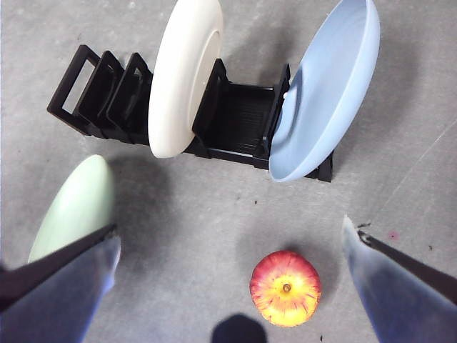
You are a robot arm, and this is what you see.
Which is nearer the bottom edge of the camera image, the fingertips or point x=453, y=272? point x=453, y=272
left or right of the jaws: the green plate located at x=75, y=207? left
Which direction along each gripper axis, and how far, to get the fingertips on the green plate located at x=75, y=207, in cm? left 19.8 / down 11.7 / forward 24.5
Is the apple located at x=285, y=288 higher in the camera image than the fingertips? no
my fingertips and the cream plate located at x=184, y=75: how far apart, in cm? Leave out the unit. 20.2
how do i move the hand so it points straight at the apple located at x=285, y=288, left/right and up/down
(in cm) right 4.9 / down 14.2
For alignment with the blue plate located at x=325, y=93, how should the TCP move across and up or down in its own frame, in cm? right 10.2 / up 2.2
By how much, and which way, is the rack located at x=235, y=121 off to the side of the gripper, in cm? right 0.3
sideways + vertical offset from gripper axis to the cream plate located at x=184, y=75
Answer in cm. left 4.5 / up 4.7
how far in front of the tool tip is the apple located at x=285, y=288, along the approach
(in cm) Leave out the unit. 12.9
